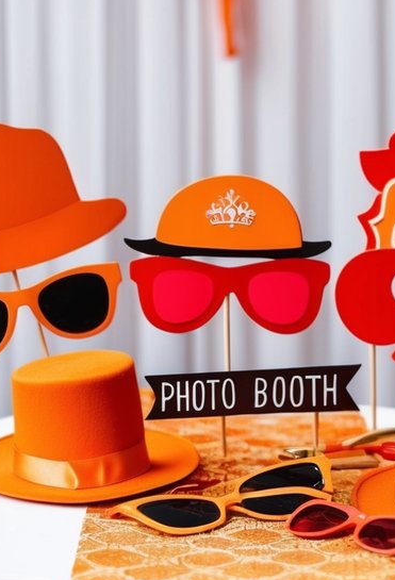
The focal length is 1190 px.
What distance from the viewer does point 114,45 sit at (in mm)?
3230

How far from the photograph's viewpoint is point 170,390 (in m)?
1.57

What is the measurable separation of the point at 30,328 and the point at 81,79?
27.3 inches

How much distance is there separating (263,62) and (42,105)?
0.62 m

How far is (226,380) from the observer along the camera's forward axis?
1577mm

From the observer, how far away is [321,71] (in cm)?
328

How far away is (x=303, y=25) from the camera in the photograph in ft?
10.6

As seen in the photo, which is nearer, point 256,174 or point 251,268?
point 251,268

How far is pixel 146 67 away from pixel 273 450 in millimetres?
1728

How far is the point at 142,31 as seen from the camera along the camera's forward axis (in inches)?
126

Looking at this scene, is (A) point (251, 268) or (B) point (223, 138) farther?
(B) point (223, 138)

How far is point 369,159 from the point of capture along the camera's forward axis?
1.68 m

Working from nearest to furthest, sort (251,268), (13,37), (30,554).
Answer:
(30,554) → (251,268) → (13,37)

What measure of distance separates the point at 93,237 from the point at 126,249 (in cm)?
157

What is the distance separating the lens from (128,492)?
59.4 inches

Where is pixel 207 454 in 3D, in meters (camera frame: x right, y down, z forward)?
(0.01, 0.23, 1.70)

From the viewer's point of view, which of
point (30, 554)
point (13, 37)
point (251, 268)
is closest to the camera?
point (30, 554)

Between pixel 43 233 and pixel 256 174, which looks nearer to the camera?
pixel 43 233

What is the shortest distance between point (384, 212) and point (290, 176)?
1.64 meters

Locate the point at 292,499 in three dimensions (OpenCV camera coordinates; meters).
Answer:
(0.12, 0.26, 1.48)

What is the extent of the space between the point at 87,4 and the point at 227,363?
1.74 metres

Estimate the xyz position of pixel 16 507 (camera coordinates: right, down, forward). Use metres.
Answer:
(-0.22, 0.26, 1.48)

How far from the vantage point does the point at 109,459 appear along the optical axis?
1.52m
